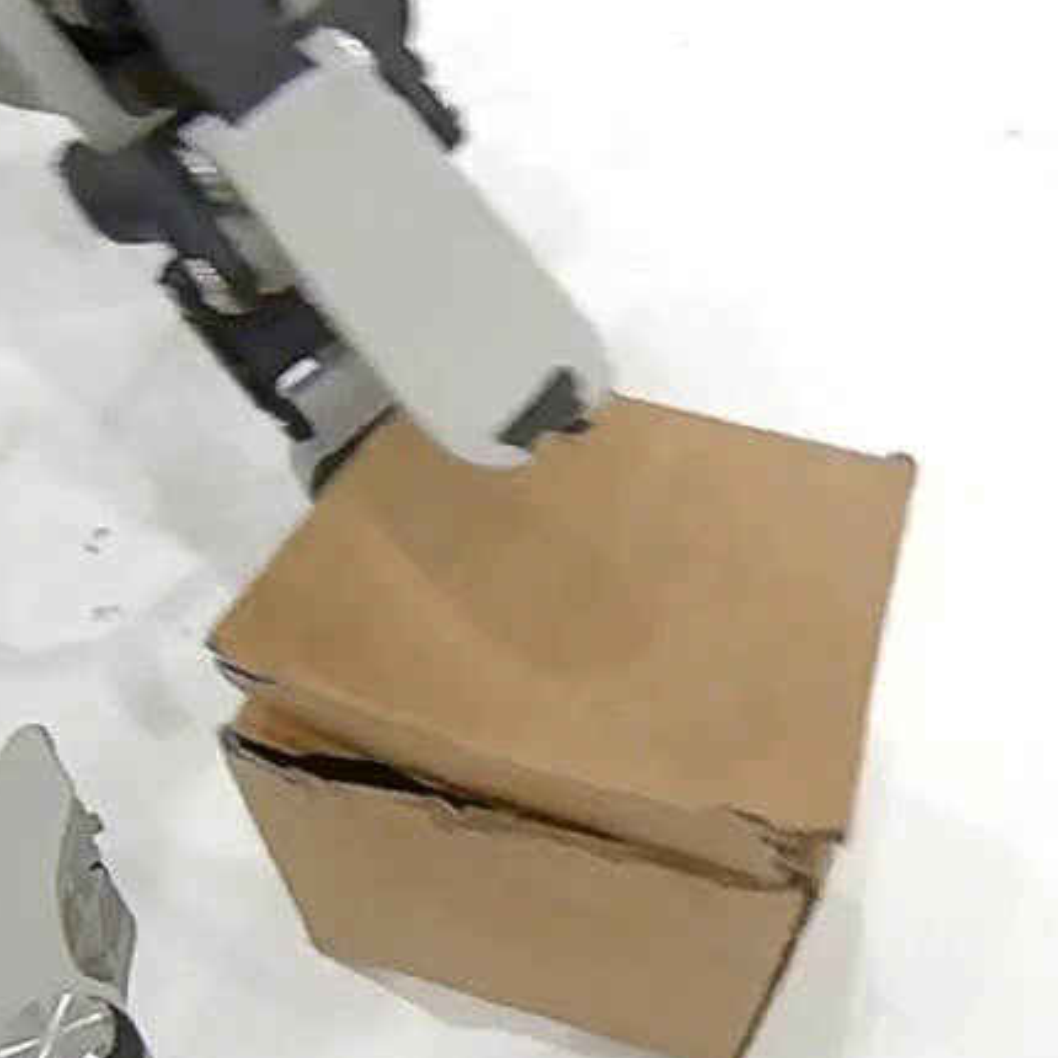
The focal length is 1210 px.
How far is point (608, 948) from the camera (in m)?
0.187
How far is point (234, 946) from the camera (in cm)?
22.6
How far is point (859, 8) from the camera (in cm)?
41.7
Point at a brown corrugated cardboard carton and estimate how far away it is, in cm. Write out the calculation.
Position in the image: (542, 741)
Edge pixels: (215, 632), (857, 773)
Apparent size = √((857 - 215)² + (773 - 632)²) = 657 px
True size ≈ 8.2 cm
Distance from the camera = focal length · true size / apparent size = 1210 · 8.2 / 657 = 15.1 cm
